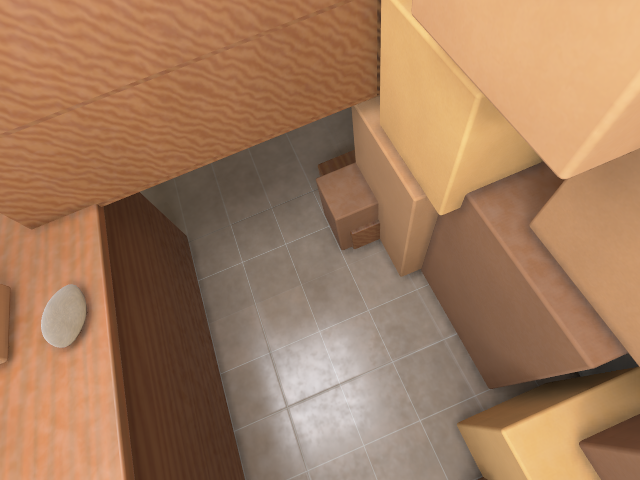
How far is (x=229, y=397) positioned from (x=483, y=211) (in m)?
1.587

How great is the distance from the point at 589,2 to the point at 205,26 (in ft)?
3.072

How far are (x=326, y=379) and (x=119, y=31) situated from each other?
1.703 m

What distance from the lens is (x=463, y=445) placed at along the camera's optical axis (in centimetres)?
168.4

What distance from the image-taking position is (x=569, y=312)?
98.8 centimetres

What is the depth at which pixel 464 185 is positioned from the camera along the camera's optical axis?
3.724ft

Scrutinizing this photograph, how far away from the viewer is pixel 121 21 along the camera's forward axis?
92.6 cm

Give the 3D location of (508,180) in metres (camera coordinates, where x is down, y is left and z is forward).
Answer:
(-0.199, -0.630, 1.192)

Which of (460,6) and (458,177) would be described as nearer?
(460,6)

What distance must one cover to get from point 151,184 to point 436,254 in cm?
129.7

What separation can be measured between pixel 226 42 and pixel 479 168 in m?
0.850

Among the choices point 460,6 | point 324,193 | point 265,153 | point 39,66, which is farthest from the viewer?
point 265,153

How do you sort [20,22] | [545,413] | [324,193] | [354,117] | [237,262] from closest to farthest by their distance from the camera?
1. [20,22]
2. [545,413]
3. [354,117]
4. [324,193]
5. [237,262]

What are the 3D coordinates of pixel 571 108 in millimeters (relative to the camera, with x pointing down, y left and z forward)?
(-179, -342, 485)

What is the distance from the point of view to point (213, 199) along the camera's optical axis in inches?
99.08

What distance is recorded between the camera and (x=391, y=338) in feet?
6.364

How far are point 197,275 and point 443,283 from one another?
148.3 centimetres

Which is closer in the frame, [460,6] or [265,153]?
[460,6]

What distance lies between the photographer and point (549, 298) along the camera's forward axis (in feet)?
3.320

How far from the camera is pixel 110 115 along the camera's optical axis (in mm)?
1125

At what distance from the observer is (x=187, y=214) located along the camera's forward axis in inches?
98.11

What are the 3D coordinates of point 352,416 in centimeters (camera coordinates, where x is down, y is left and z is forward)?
(89.3, -16.4, 180.3)

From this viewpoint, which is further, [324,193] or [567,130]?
[324,193]
